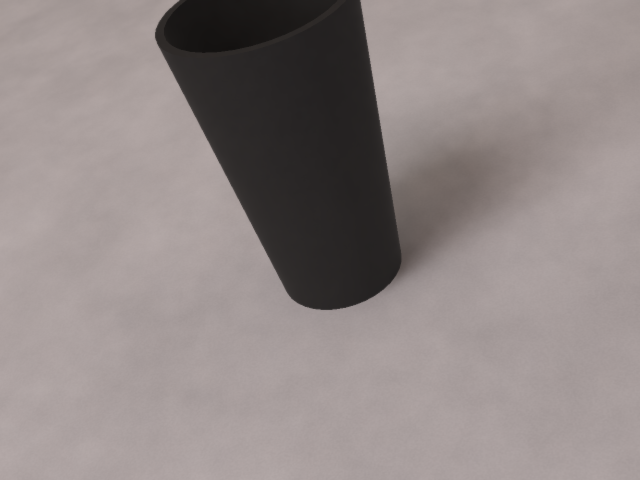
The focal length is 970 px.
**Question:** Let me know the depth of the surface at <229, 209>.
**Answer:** 42.4 centimeters.

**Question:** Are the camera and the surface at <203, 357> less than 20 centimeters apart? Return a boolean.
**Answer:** False

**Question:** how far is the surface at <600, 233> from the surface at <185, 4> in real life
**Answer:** 16.5 centimeters.

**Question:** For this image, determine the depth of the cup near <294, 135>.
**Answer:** 30.1 centimeters.

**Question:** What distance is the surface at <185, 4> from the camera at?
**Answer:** 32.4 centimeters.

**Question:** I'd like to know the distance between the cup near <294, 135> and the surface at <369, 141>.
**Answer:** 3.1 centimeters.

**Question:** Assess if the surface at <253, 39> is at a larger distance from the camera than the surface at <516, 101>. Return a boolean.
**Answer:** False

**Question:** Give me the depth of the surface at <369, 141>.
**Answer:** 32.0 centimeters.

